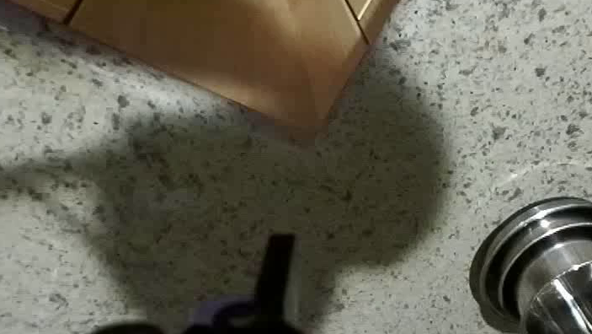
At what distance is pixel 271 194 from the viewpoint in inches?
18.17

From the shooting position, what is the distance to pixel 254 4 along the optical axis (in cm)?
38.4

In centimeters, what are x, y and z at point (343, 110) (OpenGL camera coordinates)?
(3.3, 3.9, -43.0)

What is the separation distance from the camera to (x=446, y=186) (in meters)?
0.473

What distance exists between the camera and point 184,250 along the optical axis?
48.0cm

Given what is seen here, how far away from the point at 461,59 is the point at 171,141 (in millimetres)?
205

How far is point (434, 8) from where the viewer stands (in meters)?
0.397

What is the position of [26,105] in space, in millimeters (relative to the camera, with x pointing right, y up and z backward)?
(-169, 39, -406)

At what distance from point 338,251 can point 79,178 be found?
0.661ft

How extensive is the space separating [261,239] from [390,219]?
10.2 centimetres

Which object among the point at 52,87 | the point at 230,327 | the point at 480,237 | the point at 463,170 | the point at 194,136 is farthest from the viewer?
the point at 480,237

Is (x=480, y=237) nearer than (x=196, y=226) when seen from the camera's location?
No

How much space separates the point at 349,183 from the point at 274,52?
0.118 metres

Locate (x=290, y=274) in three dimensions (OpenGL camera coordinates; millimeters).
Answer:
(-1, -24, -136)

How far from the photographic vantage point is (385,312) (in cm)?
53.9

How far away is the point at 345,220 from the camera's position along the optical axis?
0.480 m

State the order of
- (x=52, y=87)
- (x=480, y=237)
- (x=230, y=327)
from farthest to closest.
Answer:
(x=480, y=237) > (x=52, y=87) > (x=230, y=327)

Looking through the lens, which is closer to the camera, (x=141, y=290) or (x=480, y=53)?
(x=480, y=53)

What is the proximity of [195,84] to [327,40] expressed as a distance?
0.090 m

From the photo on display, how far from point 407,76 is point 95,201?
0.235 metres

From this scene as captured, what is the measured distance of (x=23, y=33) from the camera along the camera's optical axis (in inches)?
15.11

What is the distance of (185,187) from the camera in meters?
0.450

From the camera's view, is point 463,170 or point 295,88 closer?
point 295,88
